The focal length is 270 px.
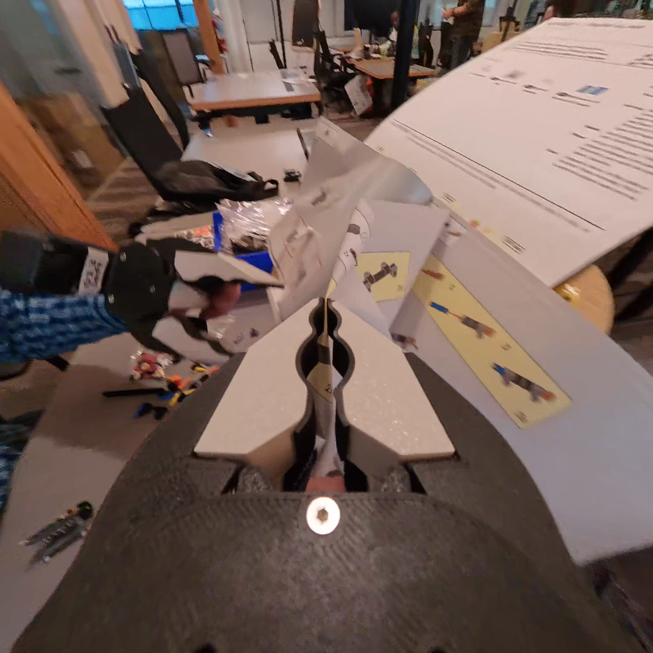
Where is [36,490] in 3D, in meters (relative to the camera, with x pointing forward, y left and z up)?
(0.381, 0.404, -0.229)

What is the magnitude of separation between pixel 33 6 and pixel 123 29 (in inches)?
72.50

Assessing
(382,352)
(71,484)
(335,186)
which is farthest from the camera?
(71,484)

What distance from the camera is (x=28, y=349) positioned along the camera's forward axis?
1.269ft

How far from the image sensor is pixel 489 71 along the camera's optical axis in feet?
0.934

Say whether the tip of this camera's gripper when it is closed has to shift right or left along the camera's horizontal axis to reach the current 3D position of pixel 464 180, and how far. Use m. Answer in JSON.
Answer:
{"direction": "right", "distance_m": 0.114}

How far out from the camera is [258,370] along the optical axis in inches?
3.39

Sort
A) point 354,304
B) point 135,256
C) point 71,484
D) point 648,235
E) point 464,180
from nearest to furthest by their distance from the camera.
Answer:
point 354,304 → point 464,180 → point 135,256 → point 71,484 → point 648,235

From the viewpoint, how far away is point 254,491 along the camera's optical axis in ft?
0.182

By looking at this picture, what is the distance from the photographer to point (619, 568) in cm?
20.1

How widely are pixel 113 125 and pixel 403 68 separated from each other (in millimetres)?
969

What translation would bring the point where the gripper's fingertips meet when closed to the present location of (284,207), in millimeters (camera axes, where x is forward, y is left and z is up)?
(513, 103, 274)

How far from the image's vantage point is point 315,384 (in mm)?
141

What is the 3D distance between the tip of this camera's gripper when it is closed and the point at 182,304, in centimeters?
17.5

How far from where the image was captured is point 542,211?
181 mm

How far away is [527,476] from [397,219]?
147mm

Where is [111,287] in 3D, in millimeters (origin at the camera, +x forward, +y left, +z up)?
(254, 199, 36)

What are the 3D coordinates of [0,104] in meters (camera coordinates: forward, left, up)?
(0.601, 0.715, 0.488)

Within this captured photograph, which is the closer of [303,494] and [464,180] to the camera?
[303,494]

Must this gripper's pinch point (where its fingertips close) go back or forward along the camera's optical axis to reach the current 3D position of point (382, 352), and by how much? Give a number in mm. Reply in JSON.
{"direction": "back", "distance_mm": 58}

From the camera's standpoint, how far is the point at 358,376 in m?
0.085

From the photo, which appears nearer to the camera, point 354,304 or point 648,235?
point 354,304

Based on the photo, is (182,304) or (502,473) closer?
(502,473)

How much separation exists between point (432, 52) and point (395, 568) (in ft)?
21.122

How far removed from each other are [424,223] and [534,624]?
0.178 metres

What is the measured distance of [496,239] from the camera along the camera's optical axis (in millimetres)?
190

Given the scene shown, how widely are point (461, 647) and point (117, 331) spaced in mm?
462
